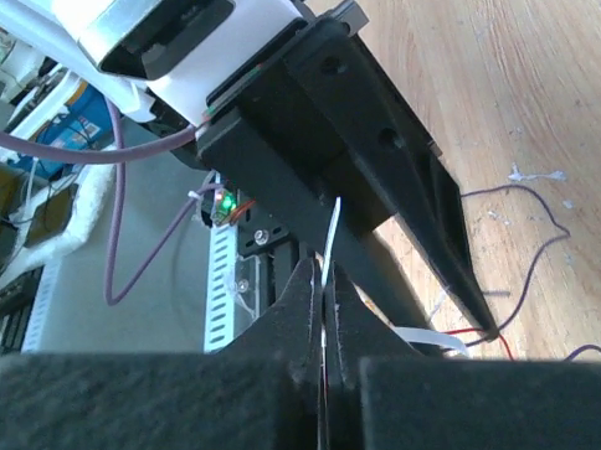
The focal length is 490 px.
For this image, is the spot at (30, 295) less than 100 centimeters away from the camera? yes
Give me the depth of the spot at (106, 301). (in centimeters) It's roughly 62.8 centimeters from the lens.
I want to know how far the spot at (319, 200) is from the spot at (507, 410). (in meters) Around 0.146 meters.
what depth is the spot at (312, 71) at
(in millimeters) 160 millimeters, roughly.
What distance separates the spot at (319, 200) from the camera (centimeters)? It's roughly 17.5 centimeters from the lens.
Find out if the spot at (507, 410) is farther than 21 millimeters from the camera yes
